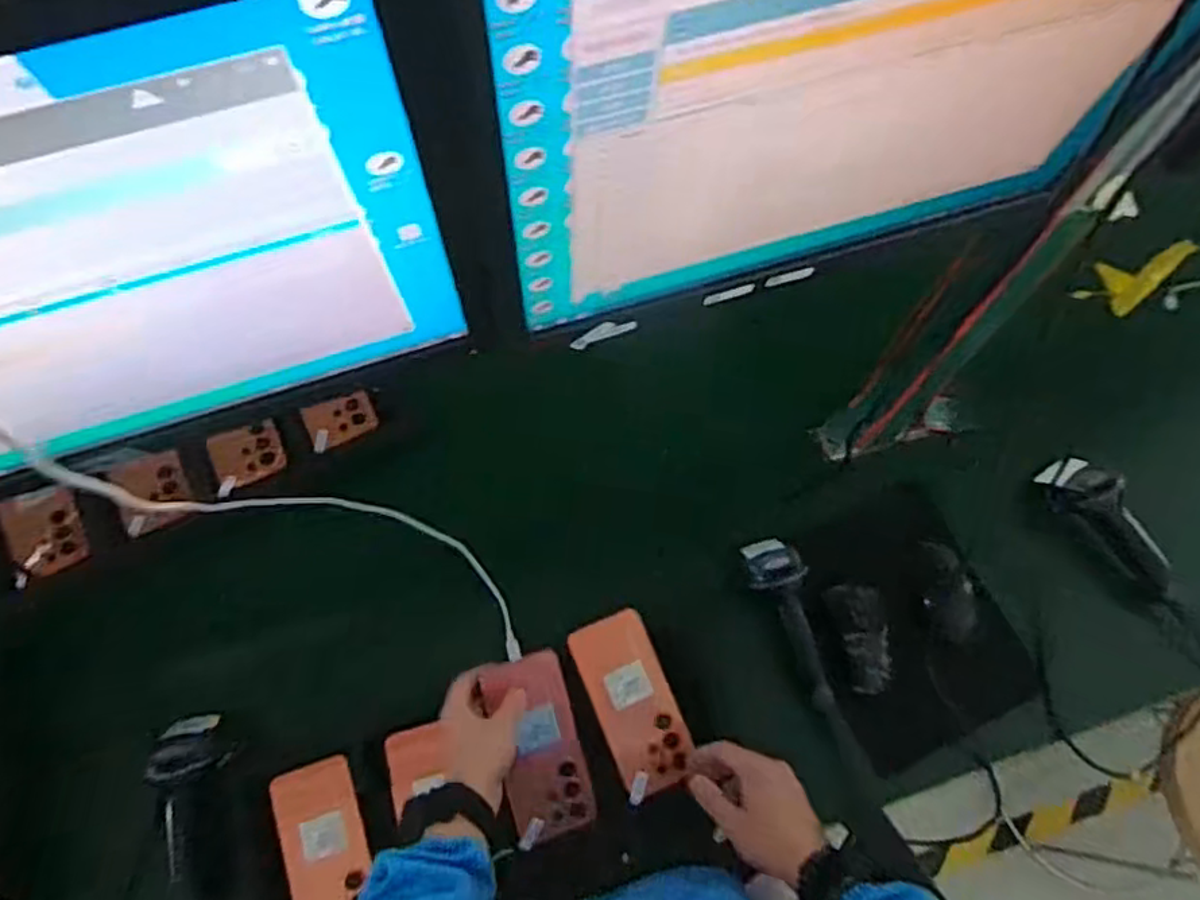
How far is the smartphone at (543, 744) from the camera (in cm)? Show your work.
Opposite edges: (514, 660), (559, 836)
True size across the line of sight ≈ 16.9 cm
Size in the image = √((559 − 514)² + (836 − 660)²) = 182 px
Focal length ≈ 800 px
Distance = focal length × true size ÷ size in the image = 800 × 16.9 ÷ 182 = 74.3 cm
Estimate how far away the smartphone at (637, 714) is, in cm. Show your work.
Opposite edges: (600, 619), (668, 787)
True size across the line of sight ≈ 17.7 cm
Size in the image = √((668 − 600)² + (787 − 619)²) = 181 px
Distance = focal length × true size ÷ size in the image = 800 × 17.7 ÷ 181 = 78.2 cm
